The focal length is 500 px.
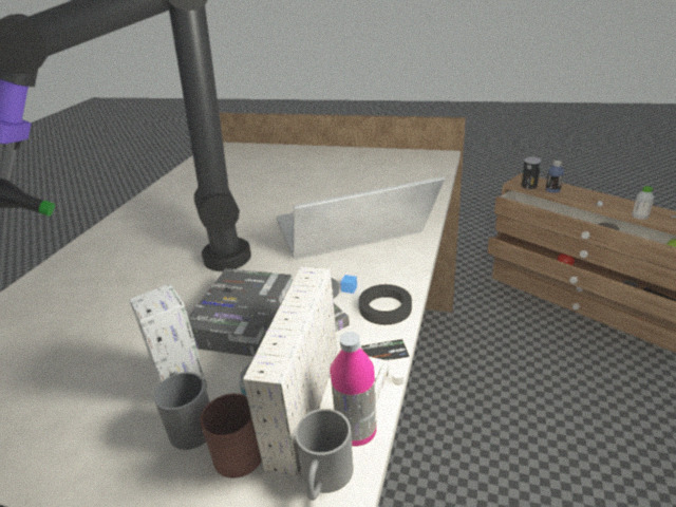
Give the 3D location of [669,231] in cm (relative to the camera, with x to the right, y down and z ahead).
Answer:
(116.4, -7.6, 176.7)

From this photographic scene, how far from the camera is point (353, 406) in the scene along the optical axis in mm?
747

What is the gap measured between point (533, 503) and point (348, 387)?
107.1 cm

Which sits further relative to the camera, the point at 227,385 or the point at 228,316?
the point at 228,316

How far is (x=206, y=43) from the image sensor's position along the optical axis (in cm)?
102.2

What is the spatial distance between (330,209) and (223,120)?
1.115m

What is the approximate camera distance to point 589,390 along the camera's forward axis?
1807 millimetres

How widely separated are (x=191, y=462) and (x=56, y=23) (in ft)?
2.668

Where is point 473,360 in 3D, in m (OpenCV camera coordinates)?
(0.532, 0.420, 1.970)

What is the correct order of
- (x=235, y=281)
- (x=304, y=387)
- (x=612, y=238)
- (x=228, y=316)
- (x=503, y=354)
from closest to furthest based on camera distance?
(x=304, y=387) → (x=228, y=316) → (x=235, y=281) → (x=612, y=238) → (x=503, y=354)

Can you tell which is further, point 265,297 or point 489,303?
point 489,303

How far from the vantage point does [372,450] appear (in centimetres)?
78.9

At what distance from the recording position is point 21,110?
0.983 meters

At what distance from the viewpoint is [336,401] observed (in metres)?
0.760

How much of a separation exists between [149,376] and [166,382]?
0.165 meters

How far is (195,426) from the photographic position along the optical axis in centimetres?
79.5

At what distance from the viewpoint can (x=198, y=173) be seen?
1.152 meters
